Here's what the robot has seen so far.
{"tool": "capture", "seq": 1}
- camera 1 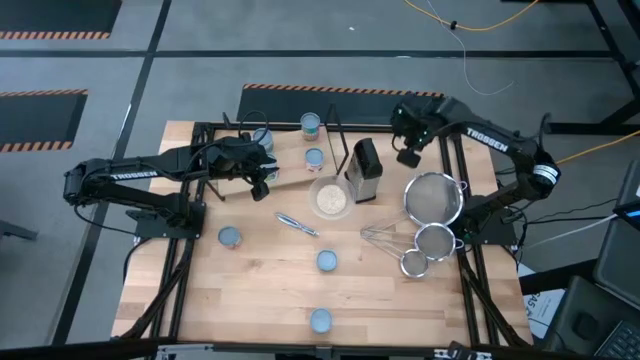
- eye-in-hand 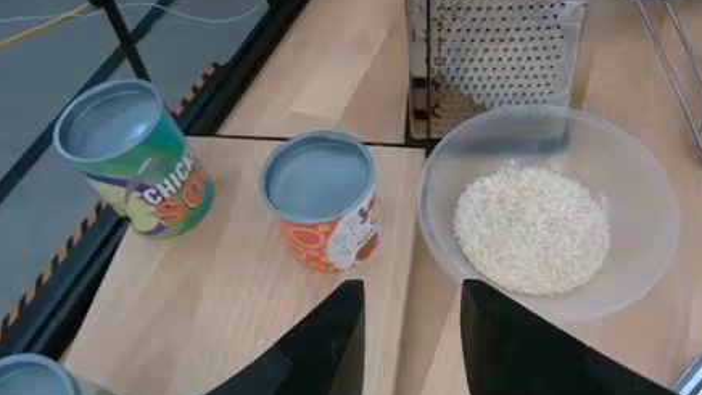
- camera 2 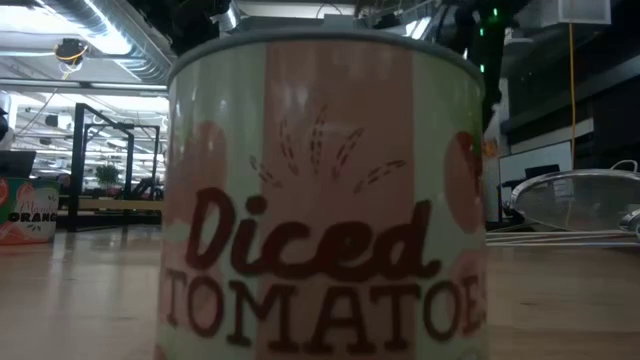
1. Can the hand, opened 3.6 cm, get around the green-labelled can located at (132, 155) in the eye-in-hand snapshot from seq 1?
No.
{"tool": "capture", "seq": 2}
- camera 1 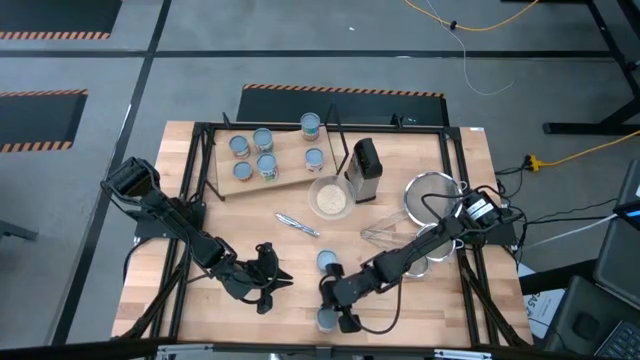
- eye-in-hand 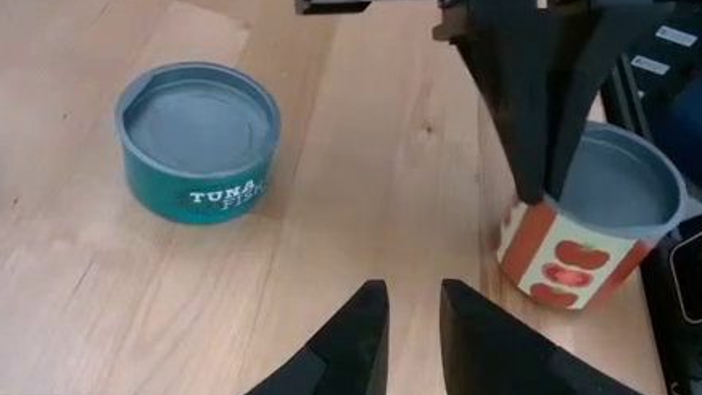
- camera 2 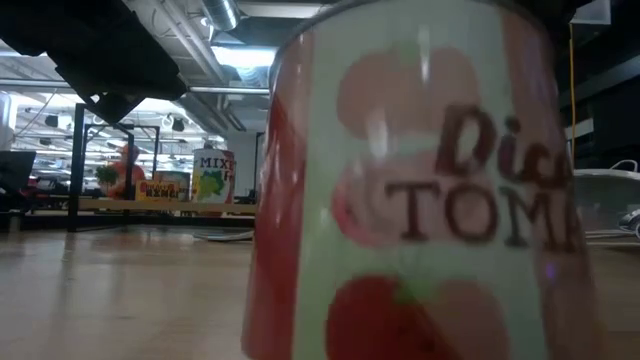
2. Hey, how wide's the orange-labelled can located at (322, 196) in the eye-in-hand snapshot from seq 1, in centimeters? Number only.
6.0
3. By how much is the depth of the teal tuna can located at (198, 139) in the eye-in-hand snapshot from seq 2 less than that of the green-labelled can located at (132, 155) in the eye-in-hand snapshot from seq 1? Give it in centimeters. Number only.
7.4
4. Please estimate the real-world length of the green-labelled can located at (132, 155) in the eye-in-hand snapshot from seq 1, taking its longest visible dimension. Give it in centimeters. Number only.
10.4
